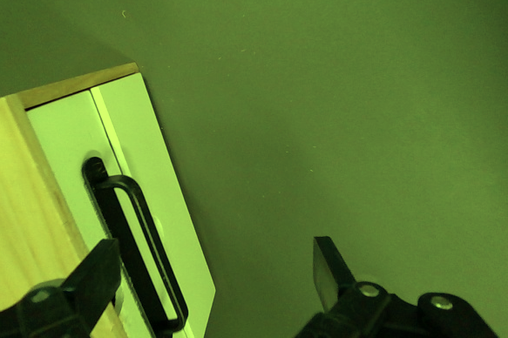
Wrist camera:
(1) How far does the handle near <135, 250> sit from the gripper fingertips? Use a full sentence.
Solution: The separation between the fingertips and the handle near <135, 250> measures 6.6 inches.
